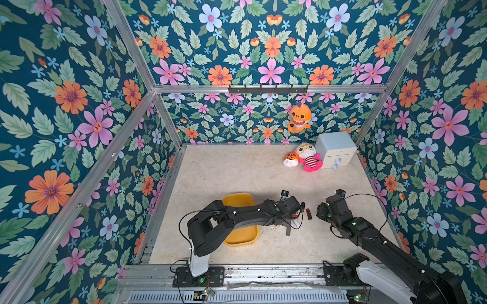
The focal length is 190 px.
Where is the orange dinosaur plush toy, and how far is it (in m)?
(300, 114), 0.983 m
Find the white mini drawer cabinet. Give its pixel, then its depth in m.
(336, 149), 1.015 m
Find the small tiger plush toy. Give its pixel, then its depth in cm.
(291, 159), 107.3 cm
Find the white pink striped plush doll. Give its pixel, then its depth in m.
(306, 152), 1.093 m
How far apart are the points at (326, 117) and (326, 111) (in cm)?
4.7
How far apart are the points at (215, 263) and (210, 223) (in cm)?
38.8
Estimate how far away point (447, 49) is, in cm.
66.9
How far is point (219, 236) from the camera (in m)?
0.458
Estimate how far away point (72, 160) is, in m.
0.572
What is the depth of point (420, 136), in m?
0.795
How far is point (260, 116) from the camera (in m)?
1.106
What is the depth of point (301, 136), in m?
1.223
